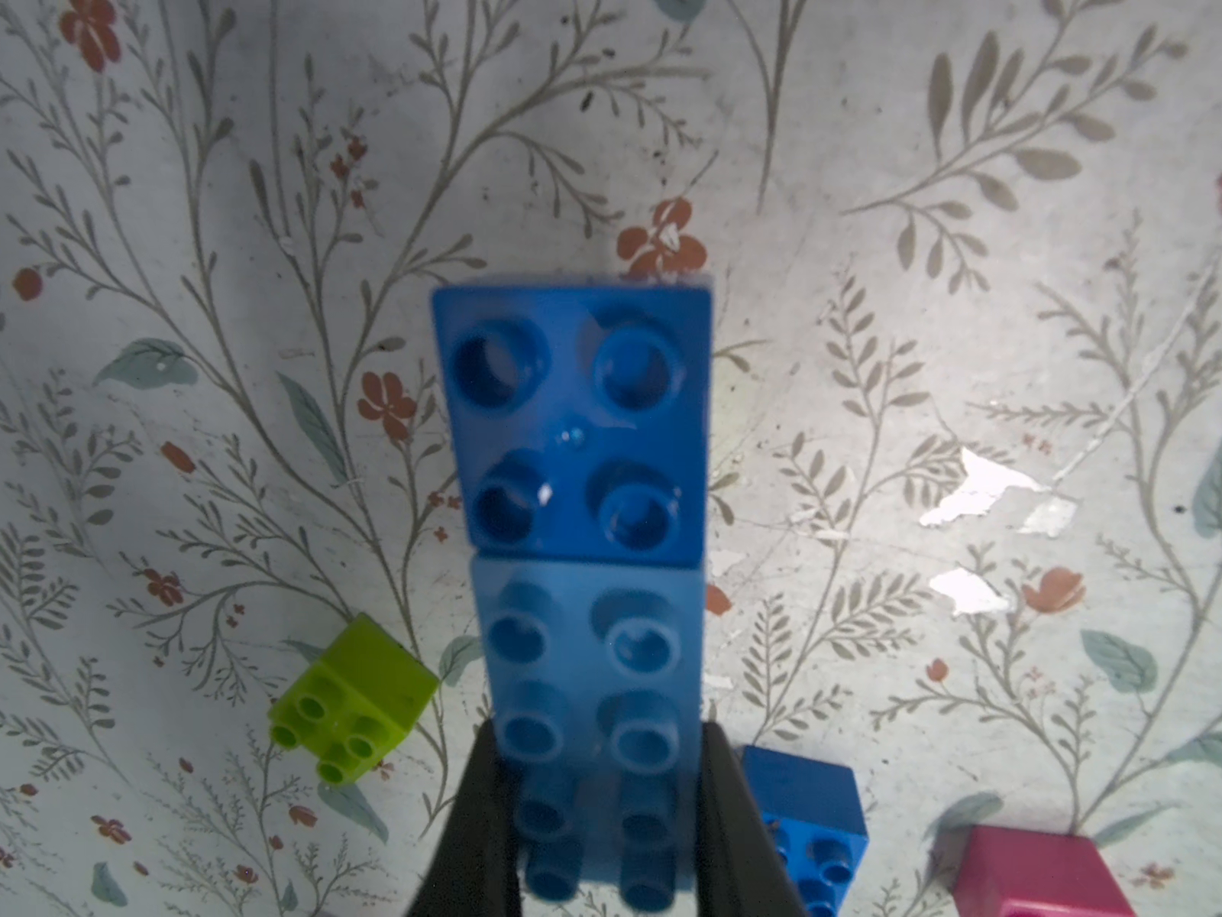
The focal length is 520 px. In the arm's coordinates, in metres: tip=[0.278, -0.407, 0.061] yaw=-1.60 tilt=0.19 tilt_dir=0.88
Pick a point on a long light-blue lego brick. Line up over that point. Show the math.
Long light-blue lego brick: at (573, 625)
Going straight down, the gripper lands at: (647, 751)
Offset right in the picture ≈ -0.007 m
Offset up in the picture ≈ 0.038 m
Picture right, in the arm's axes = (cos(yaw), sin(yaw)) = (cos(-1.60), sin(-1.60)) = (-0.029, -1.000)
Picture up, in the arm's axes = (-sin(yaw), cos(yaw)) = (1.000, -0.029)
Move = offset right × picture right + offset up × picture up = -0.007 × (-0.029, -1.000) + 0.038 × (1.000, -0.029) = (0.038, 0.006) m
New position = tip + move = (0.278, -0.407) + (0.038, 0.006) = (0.316, -0.401) m
Distance to move = √(0.038² + 0.006²) = 0.038 m
Already lined up (within 0.02 m)? 0.038 ≥ 0.02, so no
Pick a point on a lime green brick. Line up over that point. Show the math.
Lime green brick: at (353, 704)
Going straight down, the gripper lands at: (647, 751)
Offset right in the picture ≈ -0.085 m
Offset up in the picture ≈ -0.027 m (measured parallel to the ground, though from here the point appears above the landing spot)
Picture right, in the arm's axes = (cos(yaw), sin(yaw)) = (cos(-1.60), sin(-1.60)) = (-0.029, -1.000)
Picture up, in the arm's axes = (-sin(yaw), cos(yaw)) = (1.000, -0.029)
Move = offset right × picture right + offset up × picture up = -0.085 × (-0.029, -1.000) + (-0.027) × (1.000, -0.029) = (-0.025, 0.086) m
New position = tip + move = (0.278, -0.407) + (-0.025, 0.086) = (0.253, -0.321) m
Distance to move = √((-0.025)² + 0.086²) = 0.090 m
Already lined up (within 0.02 m)? 0.090 ≥ 0.02, so no
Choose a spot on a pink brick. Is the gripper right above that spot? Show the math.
Pink brick: at (1026, 873)
Going straight down, the gripper lands at: (647, 751)
Offset right in the picture ≈ 0.098 m
Offset up in the picture ≈ -0.066 m
Picture right, in the arm's axes = (cos(yaw), sin(yaw)) = (cos(-1.60), sin(-1.60)) = (-0.029, -1.000)
Picture up, in the arm's axes = (-sin(yaw), cos(yaw)) = (1.000, -0.029)
Move = offset right × picture right + offset up × picture up = 0.098 × (-0.029, -1.000) + (-0.066) × (1.000, -0.029) = (-0.069, -0.096) m
New position = tip + move = (0.278, -0.407) + (-0.069, -0.096) = (0.209, -0.503) m
Distance to move = √((-0.069)² + (-0.096)²) = 0.118 m
Lined up (within 0.02 m)? 0.118 ≥ 0.02, so no
